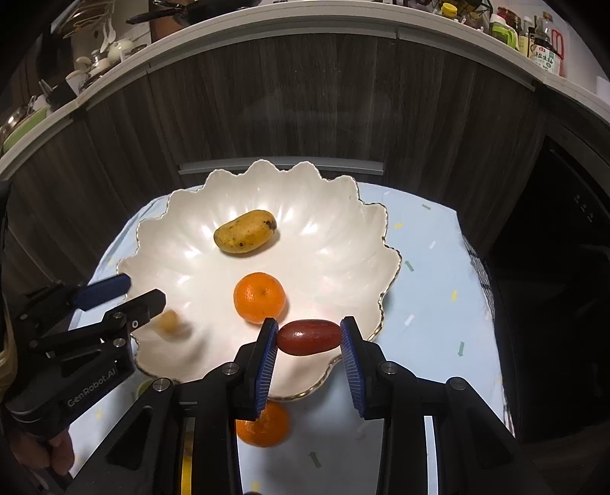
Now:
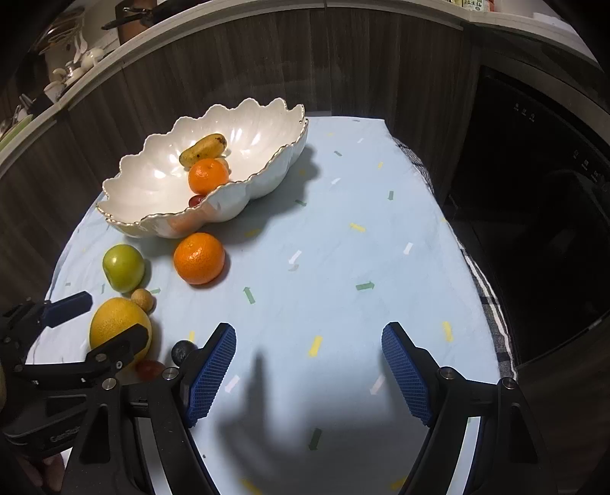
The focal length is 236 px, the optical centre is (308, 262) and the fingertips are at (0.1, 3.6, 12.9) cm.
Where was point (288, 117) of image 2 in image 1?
[362, 213]
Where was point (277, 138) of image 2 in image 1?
[344, 238]
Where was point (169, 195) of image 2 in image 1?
[205, 293]
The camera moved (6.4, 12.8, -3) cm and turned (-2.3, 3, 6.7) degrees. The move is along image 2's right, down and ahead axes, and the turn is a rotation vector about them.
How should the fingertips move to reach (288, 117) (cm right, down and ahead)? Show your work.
In image 1: (362, 213)
Lens distortion: too large to triangulate
Depth ~ 26.8 cm
Right of the camera ~ -2.7 cm
Down from the camera ~ -19.3 cm
Offset = (right, down, depth) - fingertips = (-2.7, -19.3, 26.8) - (0.1, 3.6, 12.9) = (-2.8, -22.9, 13.9) cm
Between the fingers? no
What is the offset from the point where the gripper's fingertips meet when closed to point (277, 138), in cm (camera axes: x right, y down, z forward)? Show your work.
In image 1: (344, 238)
Lens distortion: too large to triangulate
Depth ~ 28.5 cm
Right of the camera ~ -4.2 cm
Down from the camera ~ -16.9 cm
Offset = (right, down, depth) - fingertips = (-4.2, -16.9, 28.5) - (0.1, 3.6, 12.9) = (-4.3, -20.5, 15.6) cm
Between the fingers? no
